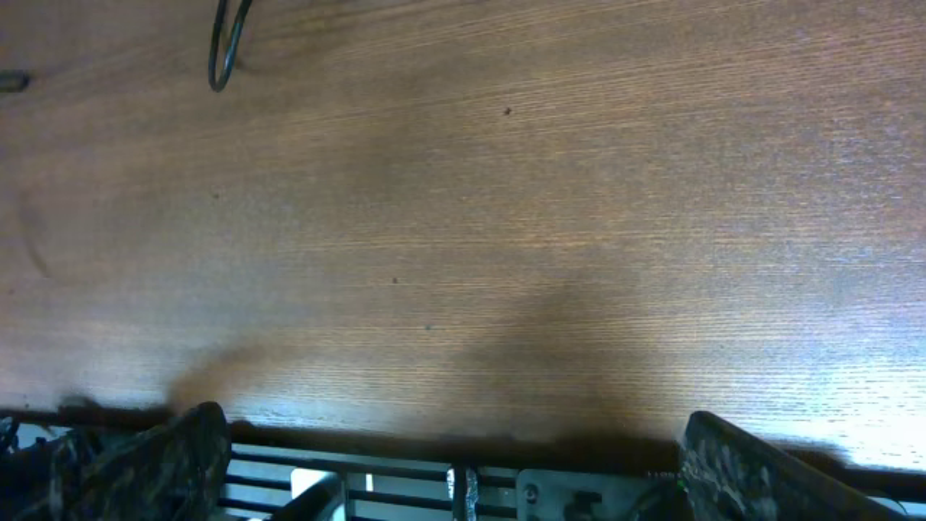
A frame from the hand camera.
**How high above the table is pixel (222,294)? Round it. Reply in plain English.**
Its height is 0.00 m.

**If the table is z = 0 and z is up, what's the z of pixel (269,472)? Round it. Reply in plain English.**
It's 0.02 m up.

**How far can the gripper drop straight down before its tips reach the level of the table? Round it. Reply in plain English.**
The tips are 0.23 m up.

